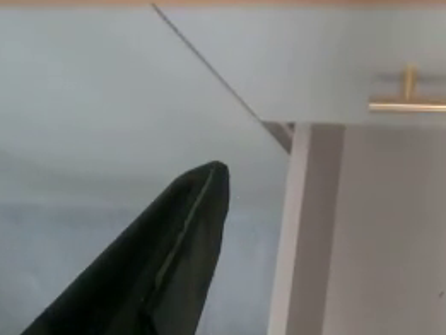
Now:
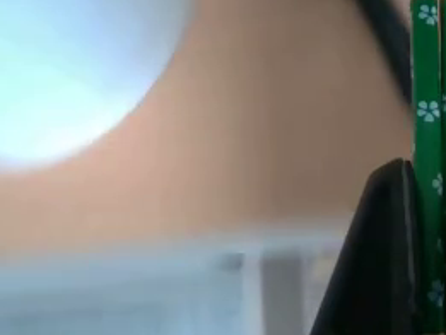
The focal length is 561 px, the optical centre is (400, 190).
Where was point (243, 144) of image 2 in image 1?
out of view
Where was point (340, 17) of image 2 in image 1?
out of view
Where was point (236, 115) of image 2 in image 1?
out of view
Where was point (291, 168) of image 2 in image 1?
out of view
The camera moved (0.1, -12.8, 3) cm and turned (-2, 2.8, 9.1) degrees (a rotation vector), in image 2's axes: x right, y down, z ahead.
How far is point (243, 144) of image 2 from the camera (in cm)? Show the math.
Match in image 1: out of view, so can't triangulate
Depth ≈ 28.0 cm
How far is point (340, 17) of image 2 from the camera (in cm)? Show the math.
Match in image 1: out of view, so can't triangulate
Depth ≈ 29.0 cm
